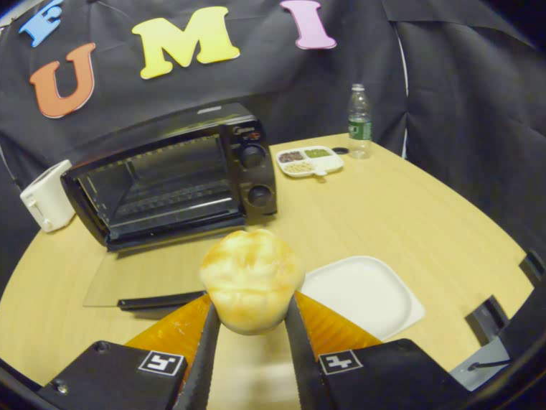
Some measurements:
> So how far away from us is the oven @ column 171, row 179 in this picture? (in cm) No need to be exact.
50
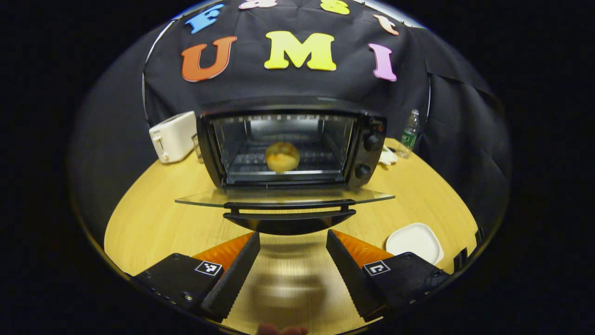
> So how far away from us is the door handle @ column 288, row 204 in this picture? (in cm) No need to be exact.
13
